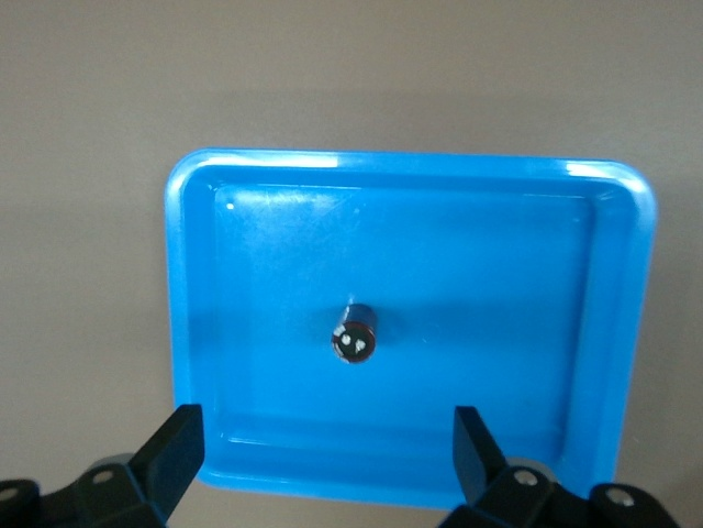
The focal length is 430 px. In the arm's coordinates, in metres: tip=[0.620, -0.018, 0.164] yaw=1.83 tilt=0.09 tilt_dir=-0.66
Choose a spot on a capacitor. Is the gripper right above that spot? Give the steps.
Capacitor: pixel (354, 332)
Going straight down, the gripper lands at: (352, 338)
Error right in the image ≈ 0.002 m
Error up in the image ≈ 0.004 m
Image right, in the arm's axes = (cos(yaw), sin(yaw)) = (cos(1.83), sin(1.83)) = (-0.256, 0.967)
Image up, in the arm's axes = (-sin(yaw), cos(yaw)) = (-0.967, -0.256)
Move = error right * image right + error up * image up = 0.002 * (-0.256, 0.967) + 0.004 * (-0.967, -0.256) = (-0.004, 0.001) m
New position = tip + move = (0.620, -0.018) + (-0.004, 0.001) = (0.616, -0.017) m
Length of the move = sqrt((-0.004)^2 + 0.001^2) = 0.004 m
Lined up (within 0.02 m)? 0.004 < 0.02, so yes
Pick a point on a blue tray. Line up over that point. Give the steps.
Blue tray: pixel (192, 330)
Going straight down, the gripper lands at: (352, 338)
Error right in the image ≈ -0.122 m
Error up in the image ≈ -0.004 m
Image right, in the arm's axes = (cos(yaw), sin(yaw)) = (cos(1.83), sin(1.83)) = (-0.256, 0.967)
Image up, in the arm's axes = (-sin(yaw), cos(yaw)) = (-0.967, -0.256)
Move = error right * image right + error up * image up = -0.122 * (-0.256, 0.967) + (-0.004) * (-0.967, -0.256) = (0.035, -0.117) m
New position = tip + move = (0.620, -0.018) + (0.035, -0.117) = (0.655, -0.135) m
Length of the move = sqrt(0.035^2 + (-0.117)^2) = 0.122 m
Lined up to begin with (within 0.02 m)? 0.122 >= 0.02, so no
